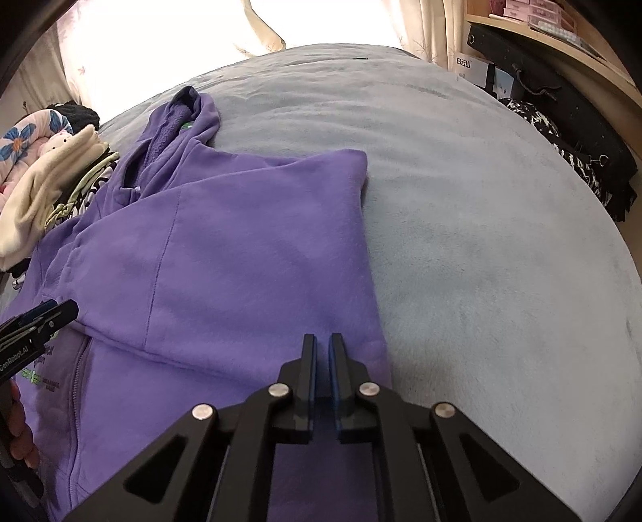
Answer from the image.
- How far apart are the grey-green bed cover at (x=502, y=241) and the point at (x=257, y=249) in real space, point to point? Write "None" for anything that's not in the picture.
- About 18.8 centimetres, straight-line.
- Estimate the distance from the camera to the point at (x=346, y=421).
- About 6.4 centimetres.
